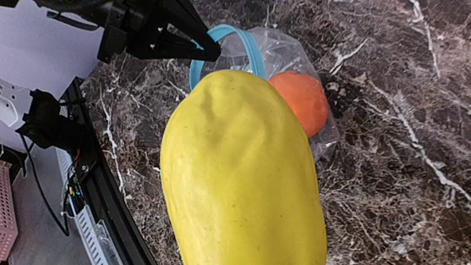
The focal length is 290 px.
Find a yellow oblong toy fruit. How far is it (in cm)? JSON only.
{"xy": [239, 182], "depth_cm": 8.3}
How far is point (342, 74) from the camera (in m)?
0.341
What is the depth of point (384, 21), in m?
0.339
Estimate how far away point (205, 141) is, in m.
0.088
